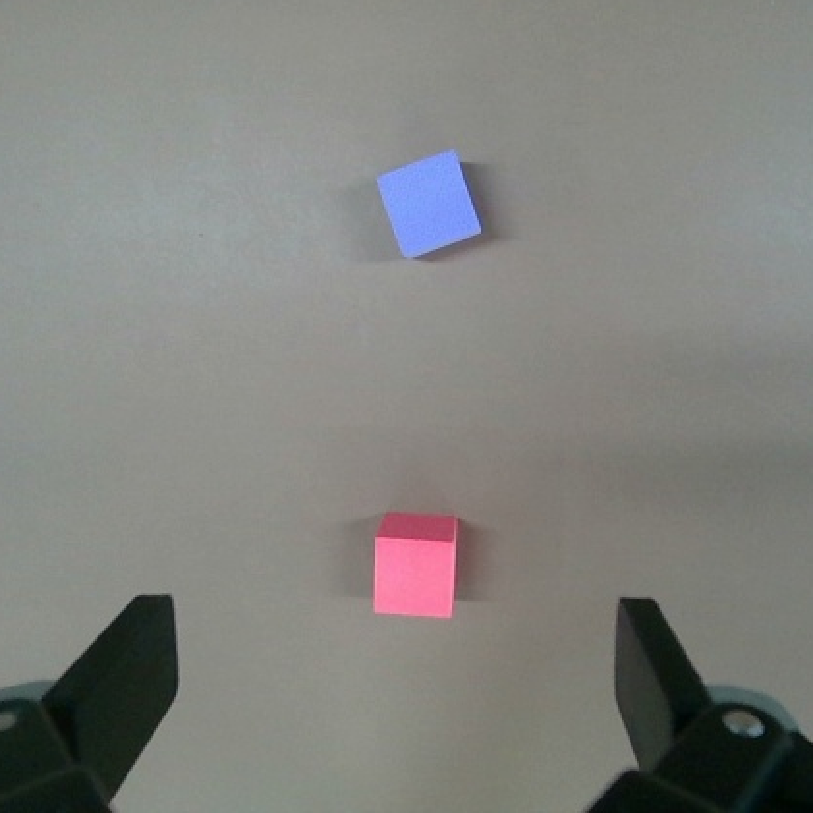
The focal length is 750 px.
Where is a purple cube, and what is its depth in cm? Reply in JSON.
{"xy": [429, 203], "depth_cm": 54.0}
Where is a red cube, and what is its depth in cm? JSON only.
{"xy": [416, 564], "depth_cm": 57.5}
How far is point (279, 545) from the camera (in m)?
0.638
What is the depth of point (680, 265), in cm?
59.3
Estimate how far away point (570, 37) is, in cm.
57.6
